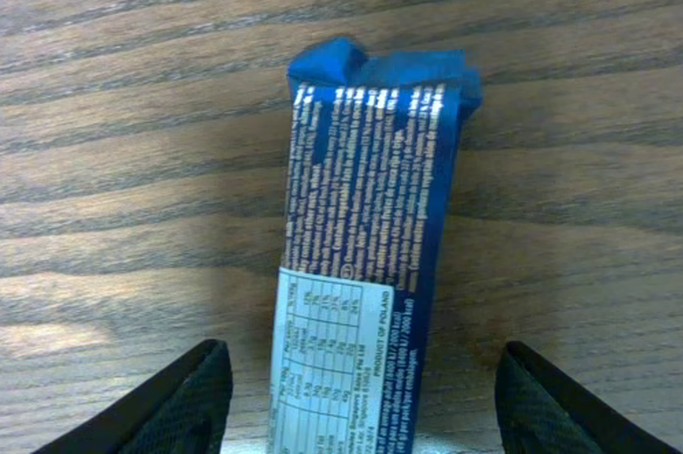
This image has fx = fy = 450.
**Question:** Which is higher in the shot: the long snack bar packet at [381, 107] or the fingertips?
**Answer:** the long snack bar packet at [381, 107]

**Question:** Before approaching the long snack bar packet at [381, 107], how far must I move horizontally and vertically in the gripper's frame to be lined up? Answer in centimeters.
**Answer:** right: 0.5 centimeters, then up: 5.3 centimeters

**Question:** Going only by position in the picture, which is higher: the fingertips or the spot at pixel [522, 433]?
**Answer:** the fingertips

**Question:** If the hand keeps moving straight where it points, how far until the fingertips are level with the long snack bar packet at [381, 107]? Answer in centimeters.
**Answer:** 1.1 centimeters

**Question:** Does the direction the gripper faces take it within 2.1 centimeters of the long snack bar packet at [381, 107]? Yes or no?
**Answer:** no

